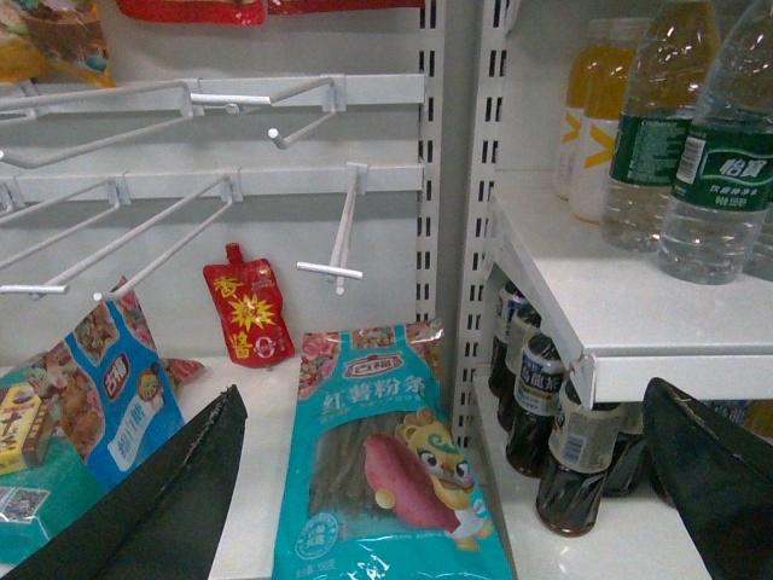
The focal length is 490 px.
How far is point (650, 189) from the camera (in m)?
0.41
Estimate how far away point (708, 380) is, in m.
0.31
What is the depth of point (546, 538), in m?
0.51
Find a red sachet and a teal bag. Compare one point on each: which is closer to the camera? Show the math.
Red sachet: pixel (243, 286), depth ~ 64.7 cm
Teal bag: pixel (382, 504), depth ~ 43.5 cm
Compare the depths: 43.5 < 64.7
Closer to the camera: teal bag
